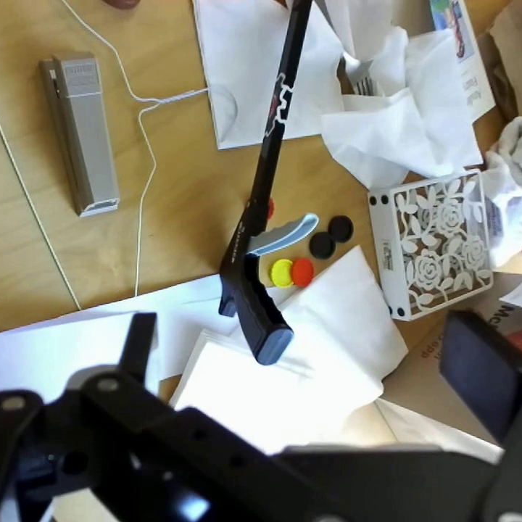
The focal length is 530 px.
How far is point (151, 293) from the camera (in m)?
0.517
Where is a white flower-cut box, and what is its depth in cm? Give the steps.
Position in the image: (430, 211)
Edges: (421, 180), (444, 306)
Size in pixels = √((444 - 421)² + (306 - 180)²) = 128 px
True size ≈ 15.4 cm
Depth = focal length × true size / size in pixels = 530 × 15.4 / 128 = 63.8 cm
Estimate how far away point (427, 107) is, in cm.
60.1
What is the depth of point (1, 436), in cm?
9.8
